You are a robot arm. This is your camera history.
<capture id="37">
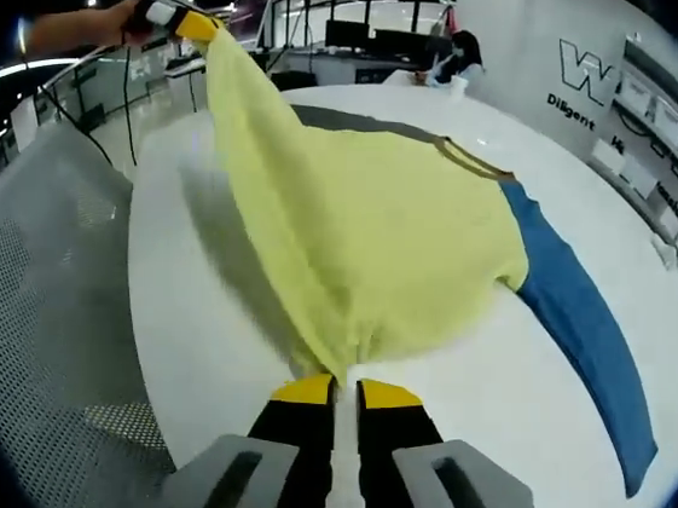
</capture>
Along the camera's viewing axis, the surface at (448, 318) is 15 cm out.
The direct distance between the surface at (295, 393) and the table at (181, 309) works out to 11 cm.
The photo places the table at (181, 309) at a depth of 15 cm.
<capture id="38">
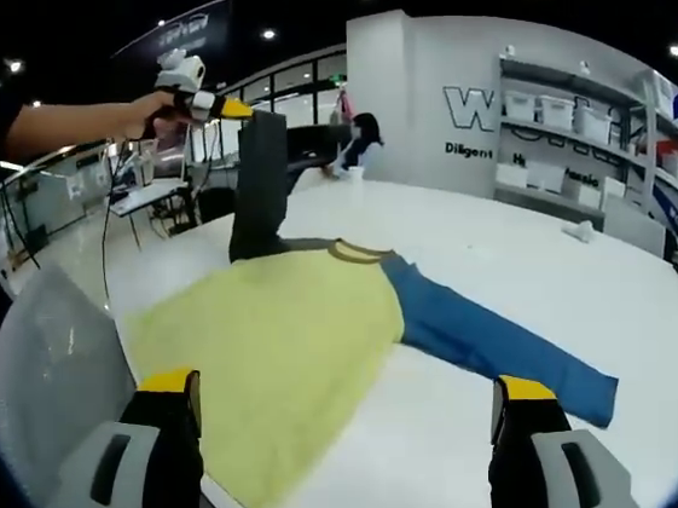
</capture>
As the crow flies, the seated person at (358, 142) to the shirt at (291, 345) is 216 cm.
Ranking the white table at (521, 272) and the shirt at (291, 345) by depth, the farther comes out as the white table.
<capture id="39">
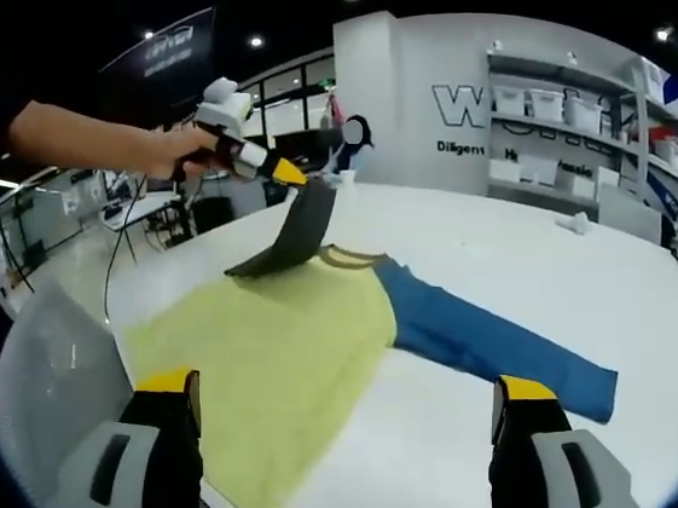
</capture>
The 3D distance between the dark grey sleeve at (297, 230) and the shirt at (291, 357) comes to 17 cm.
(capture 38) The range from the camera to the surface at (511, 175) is 165 cm.
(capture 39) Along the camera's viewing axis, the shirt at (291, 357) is 27 cm out.
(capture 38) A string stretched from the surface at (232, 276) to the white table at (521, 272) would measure 54 cm.
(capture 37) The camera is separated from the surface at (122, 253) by 18 cm.
